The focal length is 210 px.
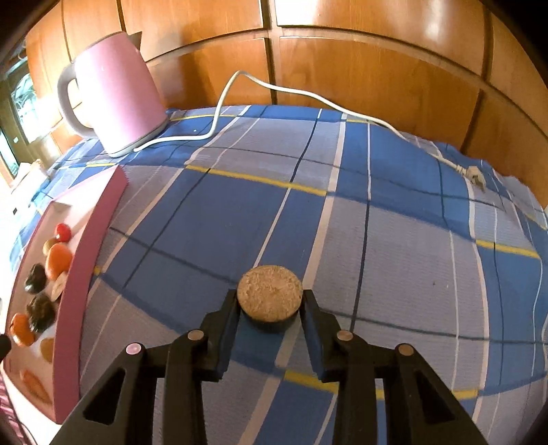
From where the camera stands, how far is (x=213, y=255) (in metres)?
0.162

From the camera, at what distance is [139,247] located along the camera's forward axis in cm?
16.9

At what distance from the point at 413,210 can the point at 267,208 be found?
14.8cm

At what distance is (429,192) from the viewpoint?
0.186m

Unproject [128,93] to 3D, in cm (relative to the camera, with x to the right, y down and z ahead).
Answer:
(-23.8, -24.5, 23.1)

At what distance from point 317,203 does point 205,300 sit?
0.416ft

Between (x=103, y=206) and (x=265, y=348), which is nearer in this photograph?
(x=265, y=348)

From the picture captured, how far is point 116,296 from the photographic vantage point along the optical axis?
0.459 feet

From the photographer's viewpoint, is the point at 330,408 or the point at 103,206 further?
the point at 103,206

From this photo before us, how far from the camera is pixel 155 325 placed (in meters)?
0.128

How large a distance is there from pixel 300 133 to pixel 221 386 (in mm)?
296

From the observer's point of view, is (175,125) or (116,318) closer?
(116,318)

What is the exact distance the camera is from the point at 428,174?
0.188 m

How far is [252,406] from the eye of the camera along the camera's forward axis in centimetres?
9.5

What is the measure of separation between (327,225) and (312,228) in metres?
0.013

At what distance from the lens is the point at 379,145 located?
0.226 m

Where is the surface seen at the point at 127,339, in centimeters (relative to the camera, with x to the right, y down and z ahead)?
(-10.7, 7.6, 11.9)
